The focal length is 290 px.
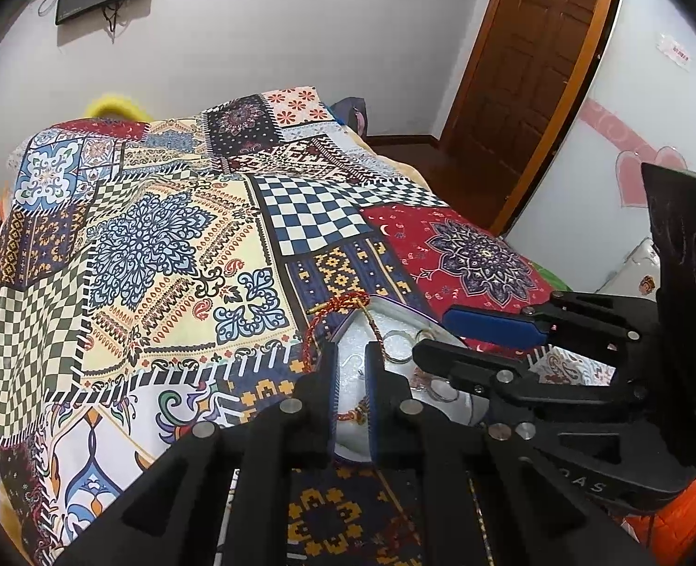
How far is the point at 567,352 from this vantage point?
186mm

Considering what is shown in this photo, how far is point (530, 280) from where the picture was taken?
0.25 m

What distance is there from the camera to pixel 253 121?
1.640 ft

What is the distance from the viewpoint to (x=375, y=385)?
0.09 metres

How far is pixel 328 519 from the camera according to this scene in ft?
0.38

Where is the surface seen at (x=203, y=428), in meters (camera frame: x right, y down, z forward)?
(-0.041, 0.041, 0.065)

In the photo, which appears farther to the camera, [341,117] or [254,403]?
[341,117]

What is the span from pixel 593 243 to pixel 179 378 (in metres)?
1.21

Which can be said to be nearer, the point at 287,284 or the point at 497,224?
the point at 287,284

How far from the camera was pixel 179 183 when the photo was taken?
247 mm

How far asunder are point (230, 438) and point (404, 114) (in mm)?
2022

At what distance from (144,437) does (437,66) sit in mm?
2121

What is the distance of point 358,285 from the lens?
21.6 cm

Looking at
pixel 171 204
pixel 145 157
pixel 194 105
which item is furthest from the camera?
pixel 194 105

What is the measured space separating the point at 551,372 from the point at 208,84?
4.583 feet

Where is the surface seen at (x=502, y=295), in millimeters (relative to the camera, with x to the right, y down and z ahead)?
(133, 11, 221)

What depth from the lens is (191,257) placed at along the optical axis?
20.0 cm

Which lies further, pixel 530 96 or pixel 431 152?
pixel 431 152

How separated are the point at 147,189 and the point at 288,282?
19.7cm

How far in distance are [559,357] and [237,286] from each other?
0.26 metres

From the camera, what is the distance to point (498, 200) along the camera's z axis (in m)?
1.64

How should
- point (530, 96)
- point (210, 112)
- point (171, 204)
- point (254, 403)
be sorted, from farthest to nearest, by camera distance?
point (530, 96) → point (210, 112) → point (171, 204) → point (254, 403)

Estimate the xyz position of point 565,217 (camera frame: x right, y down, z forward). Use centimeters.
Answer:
(84.5, -25.2, 85.8)
